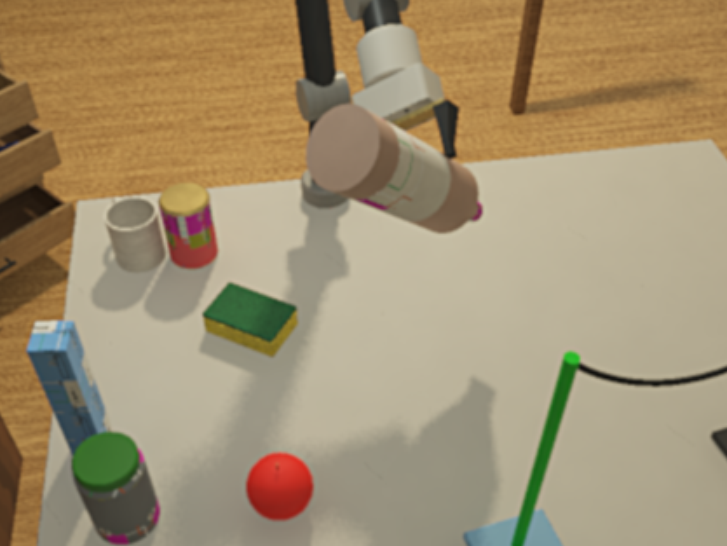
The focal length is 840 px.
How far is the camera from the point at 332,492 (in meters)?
0.970

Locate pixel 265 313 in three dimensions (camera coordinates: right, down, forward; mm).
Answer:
(-133, 55, 1131)

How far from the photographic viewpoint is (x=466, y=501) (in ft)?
3.160

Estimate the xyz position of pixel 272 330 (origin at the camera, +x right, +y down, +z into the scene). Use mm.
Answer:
(-121, 77, 1108)

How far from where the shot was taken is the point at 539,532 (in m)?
0.919

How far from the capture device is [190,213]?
1.172 m

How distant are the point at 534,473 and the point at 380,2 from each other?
57.1 cm

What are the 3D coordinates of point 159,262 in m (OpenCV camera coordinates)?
(-0.307, -0.016, 1.250)

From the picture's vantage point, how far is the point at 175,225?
1184 mm

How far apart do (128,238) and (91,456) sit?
0.417 m

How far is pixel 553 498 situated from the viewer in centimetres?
96.8

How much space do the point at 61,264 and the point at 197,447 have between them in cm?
143.1

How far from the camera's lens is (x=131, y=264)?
1228mm

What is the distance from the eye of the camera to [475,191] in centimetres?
100.4

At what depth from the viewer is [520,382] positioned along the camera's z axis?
109.3 cm
